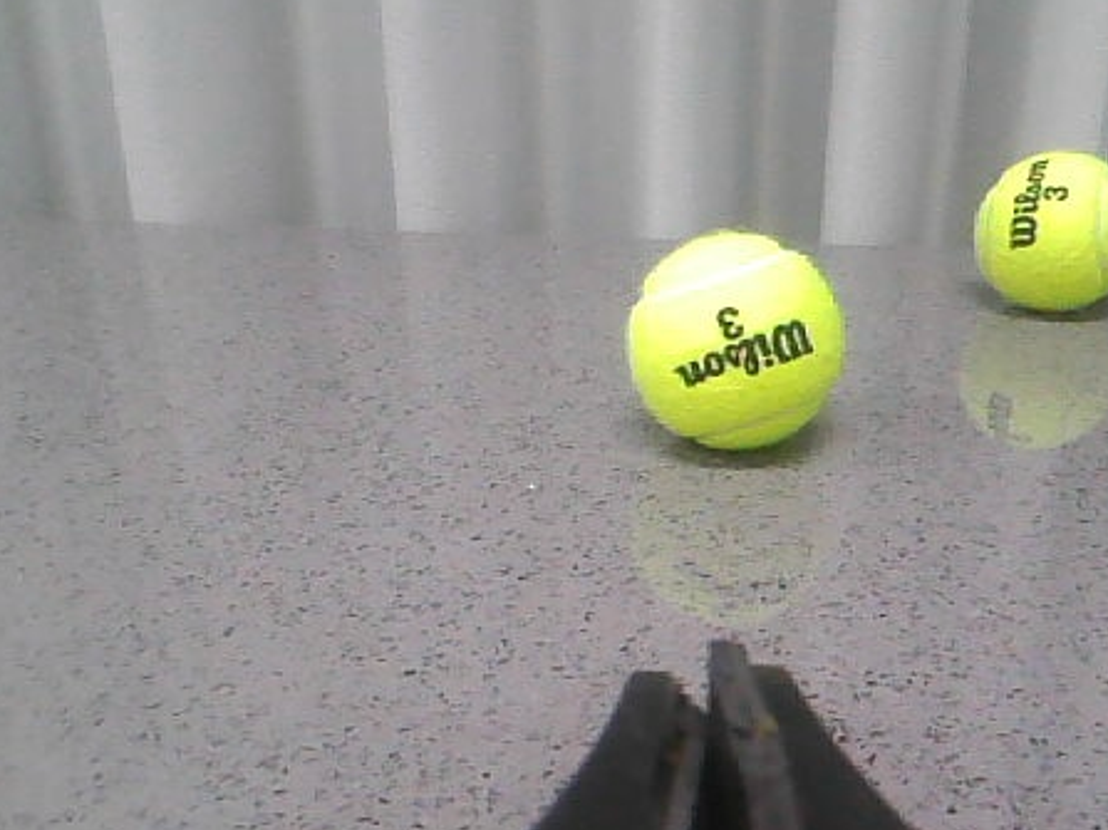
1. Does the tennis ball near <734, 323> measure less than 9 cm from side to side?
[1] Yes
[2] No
1
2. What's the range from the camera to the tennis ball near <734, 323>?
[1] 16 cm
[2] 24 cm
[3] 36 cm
3
